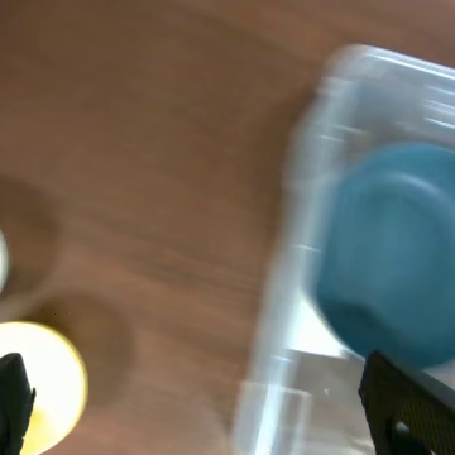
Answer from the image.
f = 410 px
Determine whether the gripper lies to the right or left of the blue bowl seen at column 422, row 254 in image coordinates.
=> left
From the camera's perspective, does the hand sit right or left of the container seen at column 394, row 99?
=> left
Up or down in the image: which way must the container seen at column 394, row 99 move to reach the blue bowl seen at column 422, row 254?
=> down
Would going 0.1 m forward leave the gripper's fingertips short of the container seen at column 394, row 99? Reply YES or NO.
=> YES
